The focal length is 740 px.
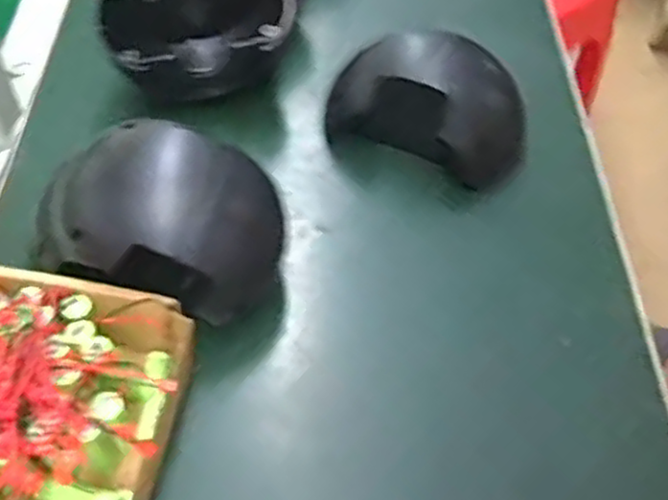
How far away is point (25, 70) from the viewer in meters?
0.547

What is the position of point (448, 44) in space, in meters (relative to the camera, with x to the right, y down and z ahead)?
(0.070, -0.134, 0.496)

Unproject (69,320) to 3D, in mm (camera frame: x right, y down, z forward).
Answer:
(-138, 36, 368)

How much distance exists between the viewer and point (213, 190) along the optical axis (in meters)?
0.394

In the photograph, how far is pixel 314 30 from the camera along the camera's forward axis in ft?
1.969

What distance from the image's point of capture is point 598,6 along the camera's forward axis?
128.5 centimetres

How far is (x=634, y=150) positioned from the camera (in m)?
1.634

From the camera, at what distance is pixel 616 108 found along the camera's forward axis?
1662 mm

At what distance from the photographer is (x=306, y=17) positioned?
1.966 ft

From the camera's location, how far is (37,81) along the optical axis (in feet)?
1.785

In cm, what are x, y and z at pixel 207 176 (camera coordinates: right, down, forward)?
(-7.0, -4.0, 39.0)

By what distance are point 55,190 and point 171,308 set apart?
11.0cm

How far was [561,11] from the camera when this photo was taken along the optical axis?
1.296 metres
